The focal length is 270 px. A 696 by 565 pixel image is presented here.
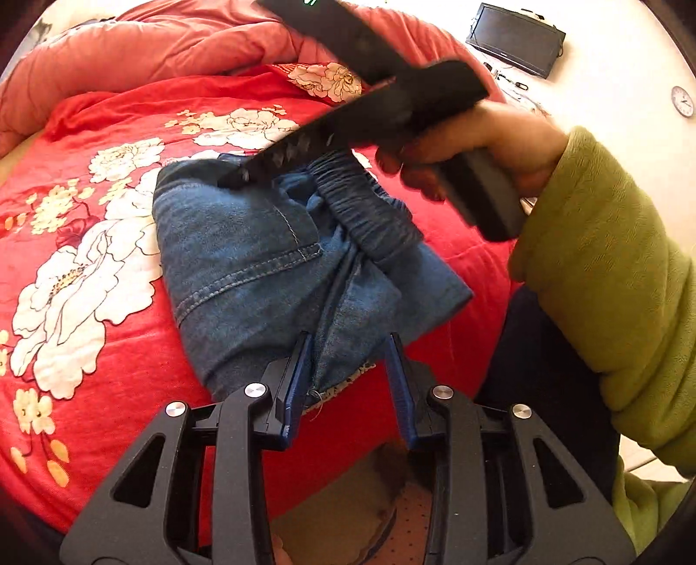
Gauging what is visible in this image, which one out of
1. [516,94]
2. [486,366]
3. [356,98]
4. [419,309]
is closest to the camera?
[356,98]

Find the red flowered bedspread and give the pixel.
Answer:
[87, 217]

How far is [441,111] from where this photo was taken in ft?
0.32

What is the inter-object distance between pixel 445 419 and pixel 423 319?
92mm

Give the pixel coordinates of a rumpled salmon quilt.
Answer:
[152, 39]

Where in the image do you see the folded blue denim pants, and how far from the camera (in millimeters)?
[260, 265], 125 millimeters

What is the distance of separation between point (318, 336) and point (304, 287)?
24 millimetres

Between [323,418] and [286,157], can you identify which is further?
[323,418]

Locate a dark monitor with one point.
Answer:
(515,39)

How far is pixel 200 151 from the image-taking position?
0.870 feet

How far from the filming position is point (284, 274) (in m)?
0.13

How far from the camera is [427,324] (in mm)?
156

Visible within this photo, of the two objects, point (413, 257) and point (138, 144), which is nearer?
point (413, 257)

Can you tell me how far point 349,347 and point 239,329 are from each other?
0.05 m

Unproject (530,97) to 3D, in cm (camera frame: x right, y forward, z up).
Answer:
(129.7, 123.2, 127.8)

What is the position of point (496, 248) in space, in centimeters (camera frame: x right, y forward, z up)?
(17.3, 27.4, 3.4)

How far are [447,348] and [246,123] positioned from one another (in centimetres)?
40.3

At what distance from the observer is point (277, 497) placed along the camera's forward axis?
0.402ft

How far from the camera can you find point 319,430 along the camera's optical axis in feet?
0.45

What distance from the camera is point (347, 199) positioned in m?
0.16

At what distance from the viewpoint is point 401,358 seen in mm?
94
